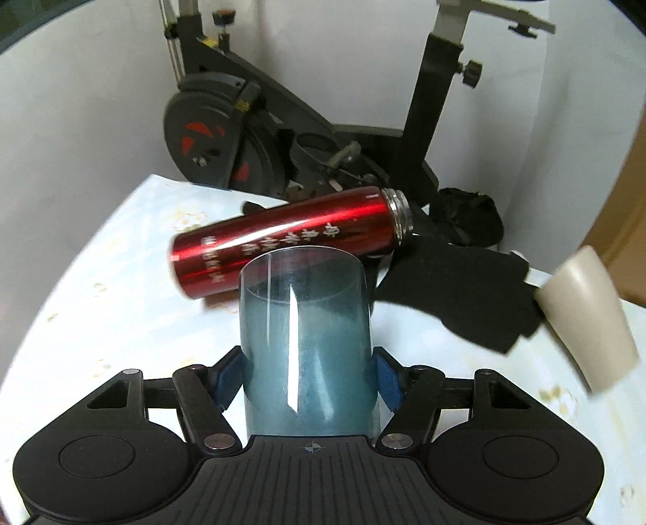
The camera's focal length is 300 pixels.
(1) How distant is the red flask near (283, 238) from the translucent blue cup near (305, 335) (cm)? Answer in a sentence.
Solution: In the real scene, the translucent blue cup near (305, 335) and the red flask near (283, 238) are separated by 13.1 cm, point to point.
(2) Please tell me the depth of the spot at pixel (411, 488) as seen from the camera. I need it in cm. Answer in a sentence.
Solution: The spot at pixel (411, 488) is at a depth of 4.2 cm.
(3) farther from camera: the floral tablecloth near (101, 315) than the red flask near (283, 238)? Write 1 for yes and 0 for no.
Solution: 1
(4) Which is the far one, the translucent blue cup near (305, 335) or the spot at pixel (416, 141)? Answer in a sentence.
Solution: For the translucent blue cup near (305, 335) versus the spot at pixel (416, 141), the deeper object is the spot at pixel (416, 141).
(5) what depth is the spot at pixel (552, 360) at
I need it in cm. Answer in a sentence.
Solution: The camera sees the spot at pixel (552, 360) at a depth of 18.7 cm.
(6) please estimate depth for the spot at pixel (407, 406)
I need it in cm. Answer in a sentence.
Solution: Seen from the camera, the spot at pixel (407, 406) lies at a depth of 7.2 cm.
